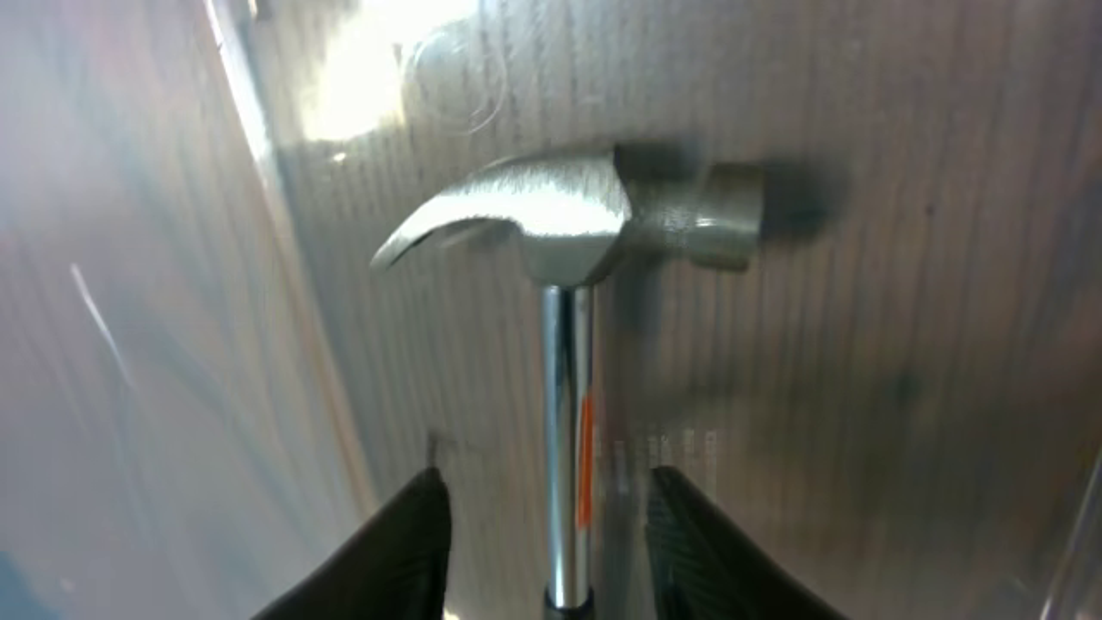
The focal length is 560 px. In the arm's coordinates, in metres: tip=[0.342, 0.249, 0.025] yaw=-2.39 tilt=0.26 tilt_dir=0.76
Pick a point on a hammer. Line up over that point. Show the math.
Hammer: pixel (591, 216)
Spot straight below the gripper: (564, 457)
Offset right in the image ≈ 0.004 m
Offset up in the image ≈ 0.048 m
Image right, in the arm's axes = (cos(yaw), sin(yaw)) = (cos(-2.39), sin(-2.39)) = (-0.731, -0.683)
Image up, in the arm's axes = (-sin(yaw), cos(yaw)) = (0.683, -0.731)
Move = offset right × image right + offset up × image up = 0.004 × (-0.731, -0.683) + 0.048 × (0.683, -0.731) = (0.030, -0.038) m
Goal = tip + move = (0.342, 0.249) + (0.030, -0.038) = (0.372, 0.211) m
Distance to move = √(0.030² + (-0.038)²) = 0.048 m
Lined up before the move (within 0.02 m)? 0.048 ≥ 0.02, so no
